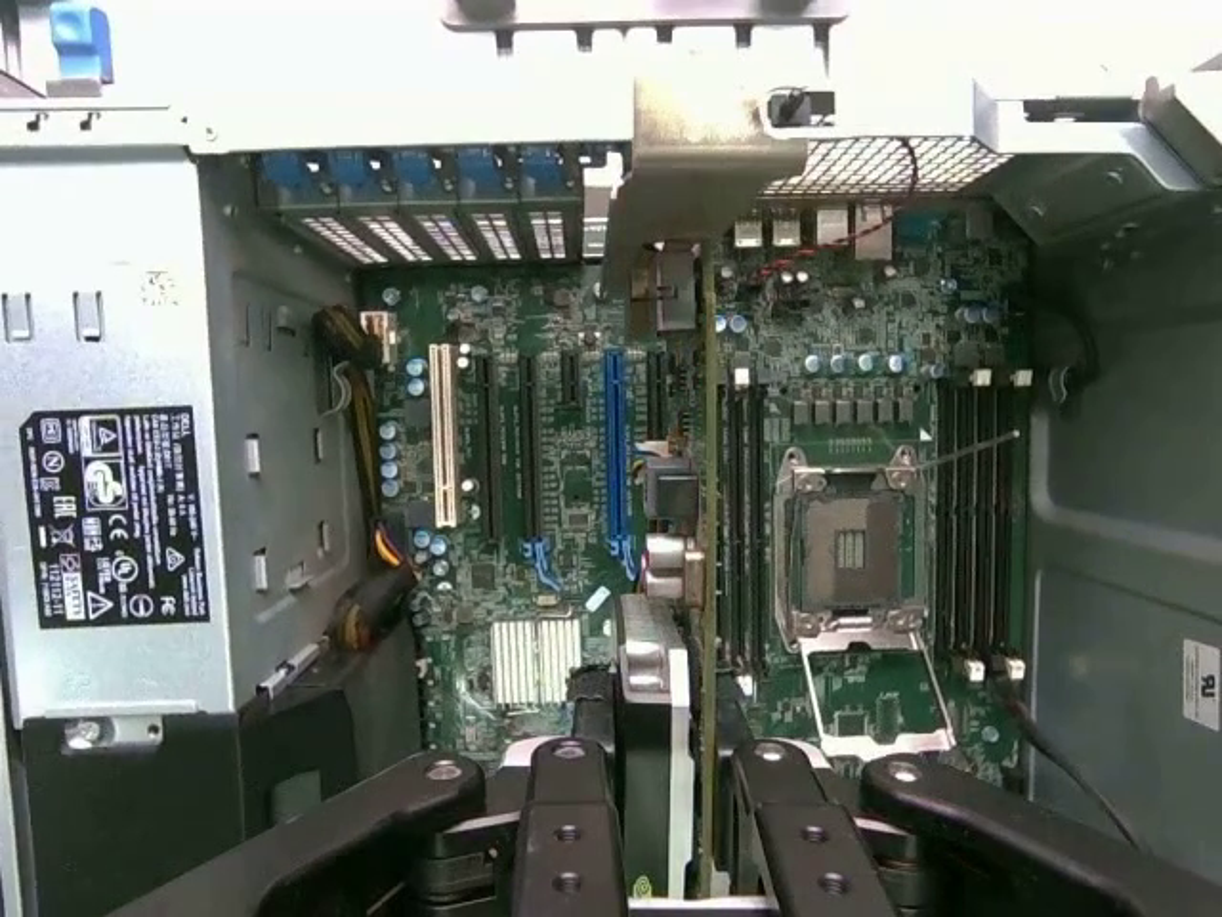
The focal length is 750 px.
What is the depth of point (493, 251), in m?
0.328
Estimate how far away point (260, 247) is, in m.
0.254
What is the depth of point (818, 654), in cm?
37.1
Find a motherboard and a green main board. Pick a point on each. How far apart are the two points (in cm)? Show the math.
Motherboard: pixel (545, 430), depth ≈ 36.6 cm
Green main board: pixel (909, 304), depth ≈ 36.7 cm
Gap in the image plane ≈ 18.9 cm
Depth gap = 36.7 − 36.6 = 0.1 cm
Straight-line distance = √(gap in the image plane² + depth gap²) = √(18.9² + 0.1²) = 18.9 cm
